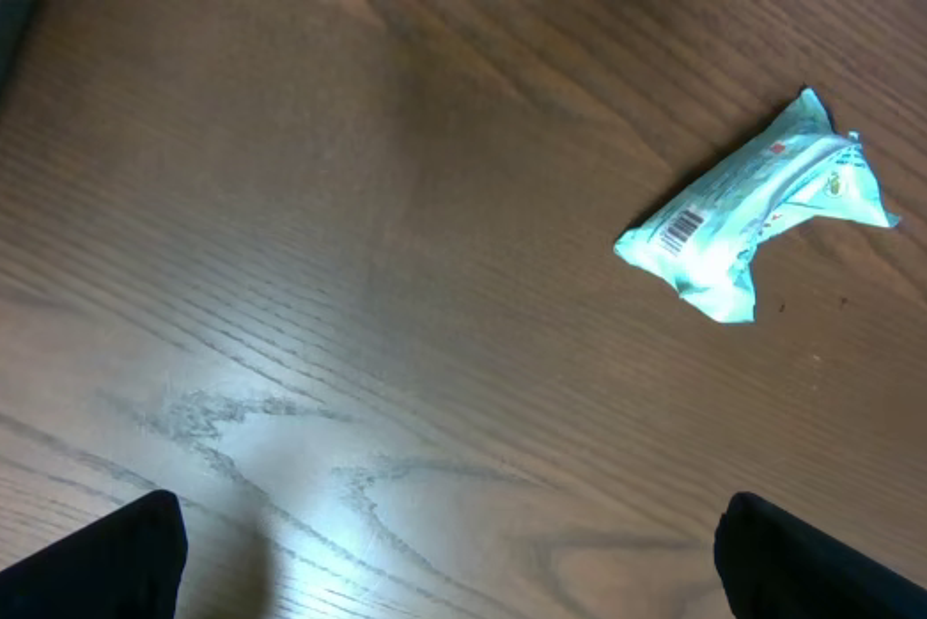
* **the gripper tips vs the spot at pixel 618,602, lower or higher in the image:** Higher.
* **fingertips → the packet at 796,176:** 9.9 inches.
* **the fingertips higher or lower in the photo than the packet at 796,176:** Lower.
